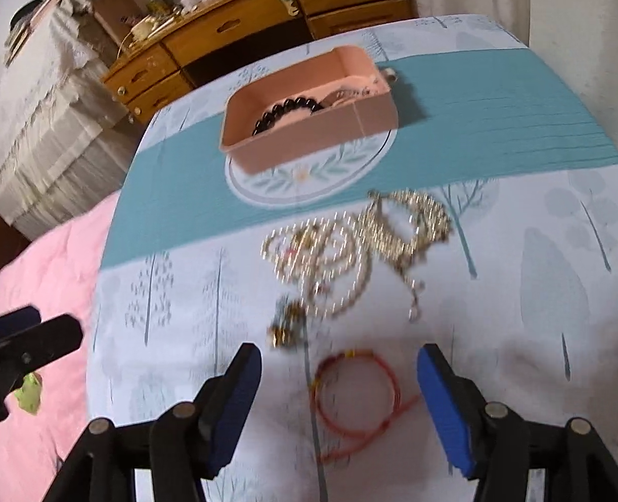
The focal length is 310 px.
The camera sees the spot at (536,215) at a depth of 196 millimetres.
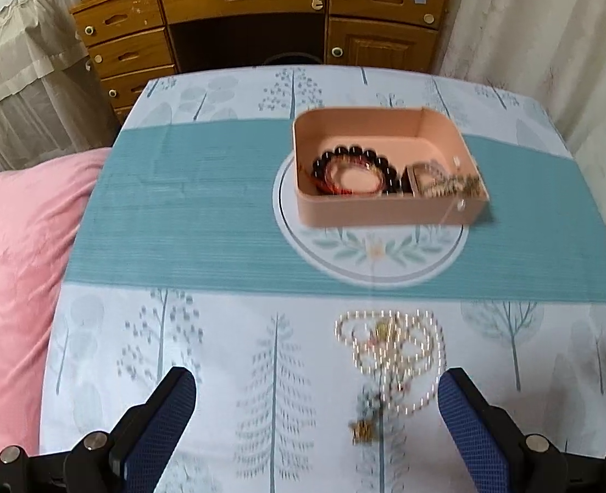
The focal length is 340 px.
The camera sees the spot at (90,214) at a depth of 338 millimetres.
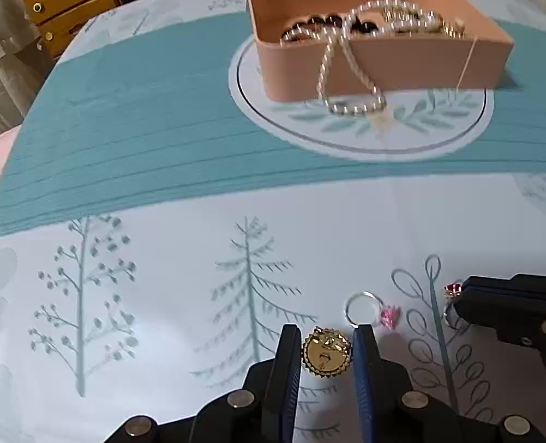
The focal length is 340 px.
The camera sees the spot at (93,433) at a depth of 128 millimetres.
